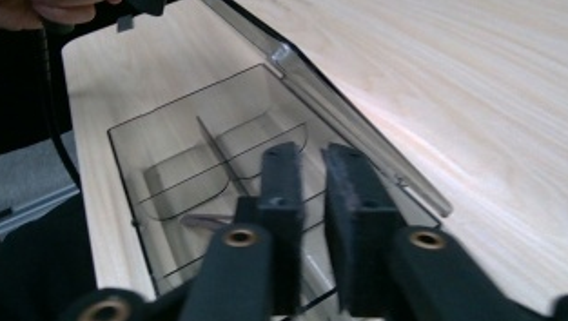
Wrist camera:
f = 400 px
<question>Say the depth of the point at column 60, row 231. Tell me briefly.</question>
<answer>Close to 36.6 centimetres.</answer>
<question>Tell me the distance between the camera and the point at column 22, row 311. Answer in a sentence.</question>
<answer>I'd say 32.1 centimetres.</answer>
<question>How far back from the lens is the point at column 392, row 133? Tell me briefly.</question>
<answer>Roughly 28.4 centimetres from the viewpoint.</answer>
